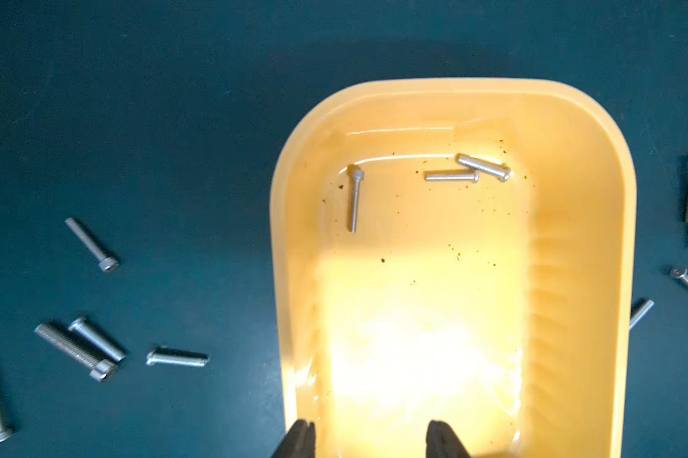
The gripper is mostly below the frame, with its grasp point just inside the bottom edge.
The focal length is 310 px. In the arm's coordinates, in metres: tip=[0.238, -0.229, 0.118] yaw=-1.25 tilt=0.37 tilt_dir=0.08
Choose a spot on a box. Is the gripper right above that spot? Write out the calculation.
Box: pixel (450, 88)
Going straight down, the gripper lands at: (358, 331)
Error right in the image ≈ 0.038 m
Error up in the image ≈ 0.116 m
Image right, in the arm's axes = (cos(yaw), sin(yaw)) = (cos(-1.25), sin(-1.25)) = (0.315, -0.949)
Image up, in the arm's axes = (-sin(yaw), cos(yaw)) = (0.949, 0.315)
Move = error right × image right + error up × image up = 0.038 × (0.315, -0.949) + 0.116 × (0.949, 0.315) = (0.122, 0.000) m
New position = tip + move = (0.238, -0.229) + (0.122, 0.000) = (0.360, -0.229) m
Distance to move = √(0.122² + 0.000²) = 0.122 m
Lined up (within 0.02 m)? 0.122 ≥ 0.02, so no
